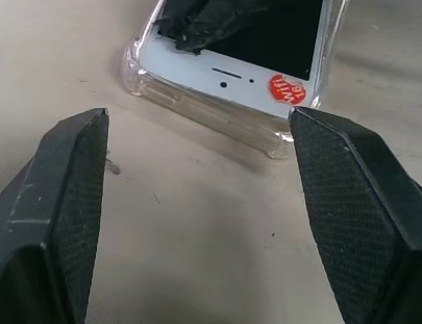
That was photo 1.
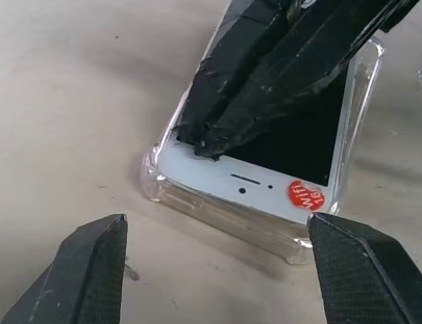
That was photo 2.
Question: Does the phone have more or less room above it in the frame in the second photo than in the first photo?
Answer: More

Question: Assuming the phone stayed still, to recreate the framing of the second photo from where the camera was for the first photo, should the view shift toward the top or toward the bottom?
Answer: Toward the top

